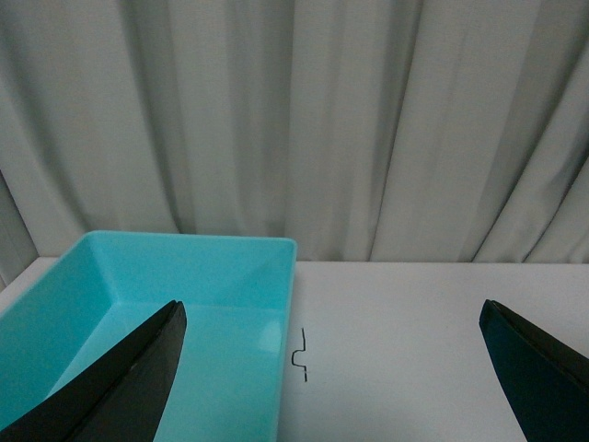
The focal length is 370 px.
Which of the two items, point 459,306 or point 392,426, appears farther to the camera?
point 459,306

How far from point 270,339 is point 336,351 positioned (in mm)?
76

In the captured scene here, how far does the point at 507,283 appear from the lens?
51.6cm

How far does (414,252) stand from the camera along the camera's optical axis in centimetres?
54.6

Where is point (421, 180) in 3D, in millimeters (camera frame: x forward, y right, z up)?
(463, 160, 59)

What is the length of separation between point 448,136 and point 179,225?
0.369 metres

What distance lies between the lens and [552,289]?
50.2 cm

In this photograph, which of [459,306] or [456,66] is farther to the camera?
[459,306]

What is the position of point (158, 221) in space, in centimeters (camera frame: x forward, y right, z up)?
(50.0, -18.5, 0.7)

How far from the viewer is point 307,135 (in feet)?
1.421

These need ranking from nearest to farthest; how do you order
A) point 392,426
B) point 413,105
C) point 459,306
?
point 392,426 → point 413,105 → point 459,306

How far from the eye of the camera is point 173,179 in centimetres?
48.1

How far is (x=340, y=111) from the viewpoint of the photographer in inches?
16.48

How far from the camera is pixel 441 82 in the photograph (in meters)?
0.391

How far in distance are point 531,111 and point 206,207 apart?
1.368ft

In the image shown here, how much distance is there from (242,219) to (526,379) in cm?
43.5

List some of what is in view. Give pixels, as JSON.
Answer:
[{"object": "teal bin", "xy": [185, 239]}]

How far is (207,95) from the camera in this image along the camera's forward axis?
0.401 meters
